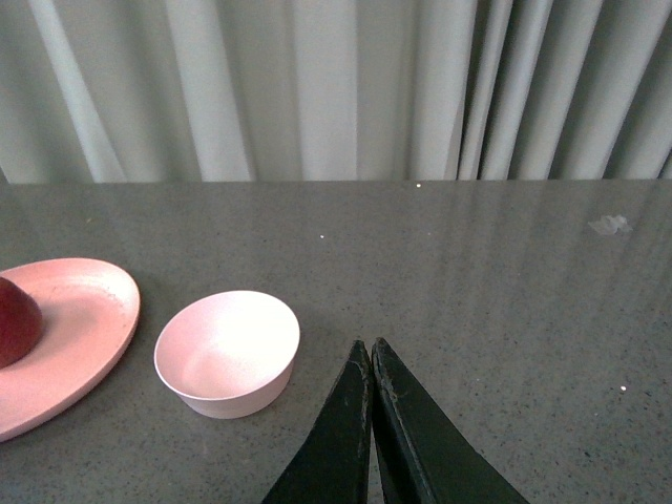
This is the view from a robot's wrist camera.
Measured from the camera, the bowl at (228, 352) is 393 millimeters away.
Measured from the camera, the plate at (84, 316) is 434 millimeters away.
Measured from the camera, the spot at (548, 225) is 583 millimeters away.
